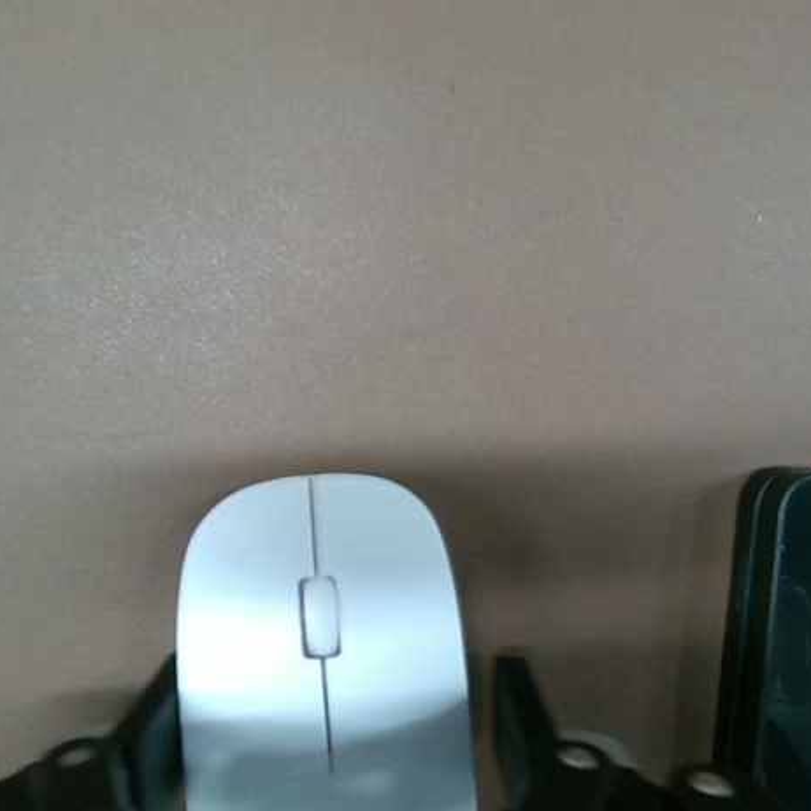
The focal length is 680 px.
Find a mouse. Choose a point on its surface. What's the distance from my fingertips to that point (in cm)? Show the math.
Where the fingertips would meet: at (347, 686), depth ~ 16.4 cm
Mouse: at (323, 697), depth ~ 12.4 cm
Forward = object depth - fingertip depth = 12.4 - 16.4 = -4.0 cm
Right of the fingertips ~ -0.2 cm
Down from the fingertips ~ -1.3 cm
Straight-line distance = sqrt(forward**2 + right**2 + down**2) = sqrt((-4.0)**2 + (-0.2)**2 + (-1.3)**2) = 4.2 cm
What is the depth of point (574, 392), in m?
0.16
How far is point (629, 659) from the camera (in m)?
0.16
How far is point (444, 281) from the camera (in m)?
0.15
